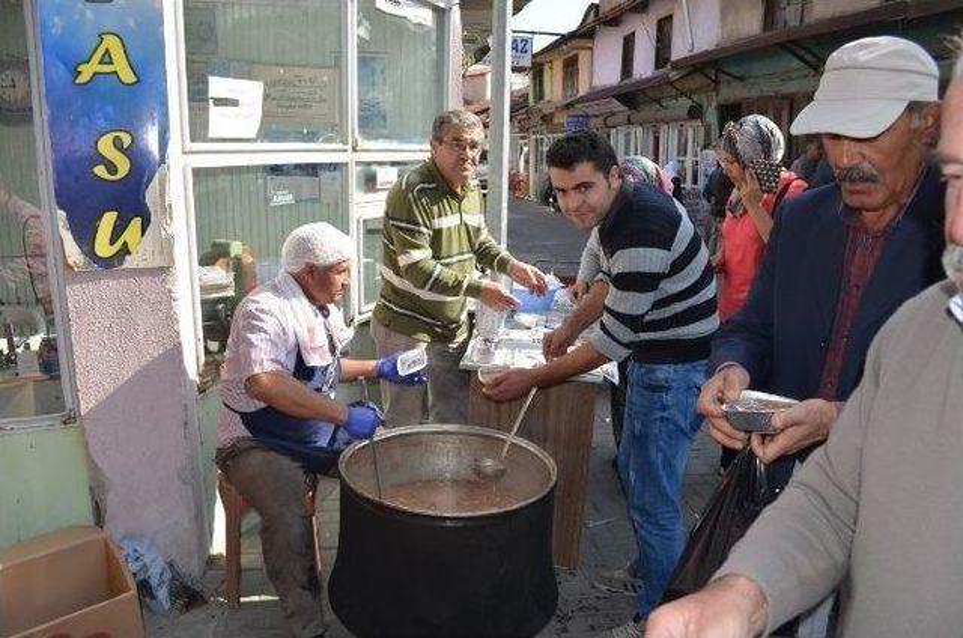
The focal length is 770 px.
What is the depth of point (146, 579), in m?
3.25
